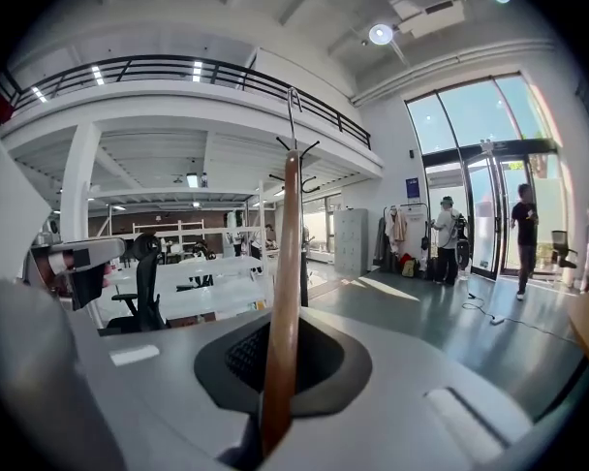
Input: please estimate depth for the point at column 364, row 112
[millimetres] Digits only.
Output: 3241
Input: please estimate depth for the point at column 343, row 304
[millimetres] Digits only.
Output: 1945
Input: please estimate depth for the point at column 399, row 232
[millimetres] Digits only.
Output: 2823
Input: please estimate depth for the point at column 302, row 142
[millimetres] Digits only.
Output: 1887
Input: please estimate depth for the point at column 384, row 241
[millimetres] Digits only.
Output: 3210
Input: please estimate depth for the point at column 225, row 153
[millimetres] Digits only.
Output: 2337
